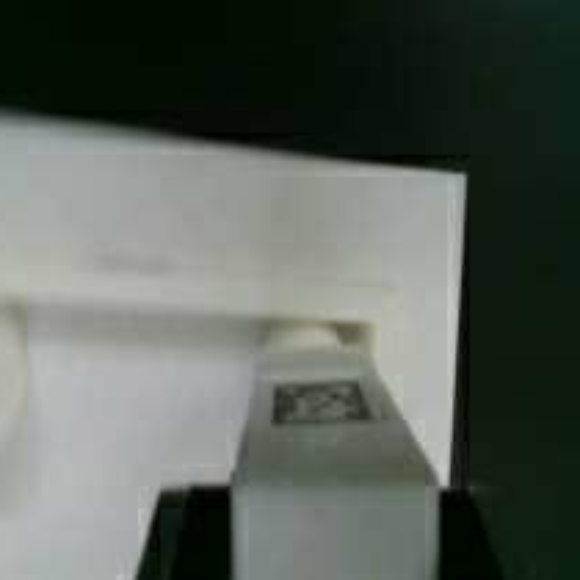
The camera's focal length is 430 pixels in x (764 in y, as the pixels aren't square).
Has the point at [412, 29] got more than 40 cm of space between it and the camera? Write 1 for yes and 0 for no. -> 0
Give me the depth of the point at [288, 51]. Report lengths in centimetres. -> 15.1 cm
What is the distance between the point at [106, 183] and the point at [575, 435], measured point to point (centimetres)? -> 18.0 cm
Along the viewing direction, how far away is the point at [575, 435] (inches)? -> 6.8 in
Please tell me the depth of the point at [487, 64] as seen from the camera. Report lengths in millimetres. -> 156 mm
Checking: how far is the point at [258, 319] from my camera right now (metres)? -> 0.159 m
